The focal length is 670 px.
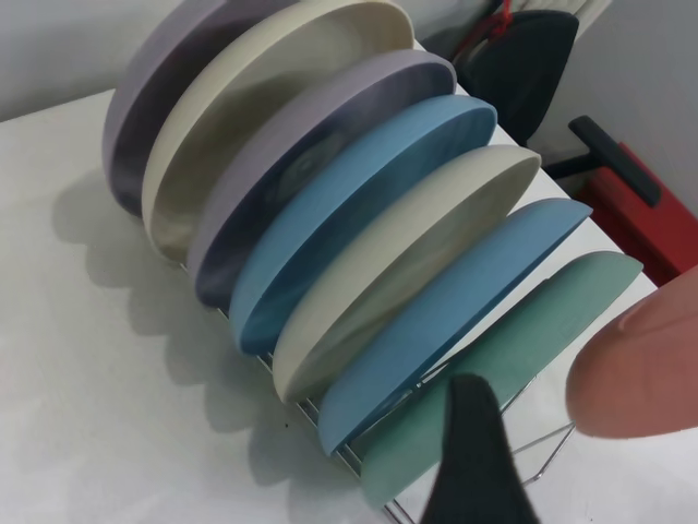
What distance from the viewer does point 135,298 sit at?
0.44 m

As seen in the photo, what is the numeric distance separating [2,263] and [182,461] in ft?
0.54

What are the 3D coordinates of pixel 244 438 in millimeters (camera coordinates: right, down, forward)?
(-72, 109, 431)

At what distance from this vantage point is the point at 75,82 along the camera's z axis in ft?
1.76

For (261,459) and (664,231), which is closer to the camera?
(261,459)

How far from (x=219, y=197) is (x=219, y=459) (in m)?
0.17

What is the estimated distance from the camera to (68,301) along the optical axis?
1.382 ft

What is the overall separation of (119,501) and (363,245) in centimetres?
20.5

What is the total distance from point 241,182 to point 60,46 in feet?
0.89

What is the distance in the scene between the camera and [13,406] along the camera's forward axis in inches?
14.80

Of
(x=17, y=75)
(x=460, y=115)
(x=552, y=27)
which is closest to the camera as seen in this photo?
(x=460, y=115)

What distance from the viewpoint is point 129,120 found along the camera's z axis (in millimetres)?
368

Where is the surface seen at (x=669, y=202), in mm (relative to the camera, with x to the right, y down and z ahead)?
(752, -159, 1620)

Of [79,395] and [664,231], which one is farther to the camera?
[664,231]

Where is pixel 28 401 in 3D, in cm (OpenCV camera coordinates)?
(-18.5, 7.5, 38.1)

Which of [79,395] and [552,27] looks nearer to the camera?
[79,395]

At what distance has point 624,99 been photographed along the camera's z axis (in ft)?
5.09

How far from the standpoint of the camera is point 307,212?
0.33m

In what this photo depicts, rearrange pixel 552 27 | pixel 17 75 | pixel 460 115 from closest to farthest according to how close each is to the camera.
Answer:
pixel 460 115 < pixel 17 75 < pixel 552 27

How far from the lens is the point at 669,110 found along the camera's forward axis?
150.1cm

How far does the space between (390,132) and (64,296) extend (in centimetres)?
23.6

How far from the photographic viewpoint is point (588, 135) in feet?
4.78

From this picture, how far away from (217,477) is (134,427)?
0.06 m
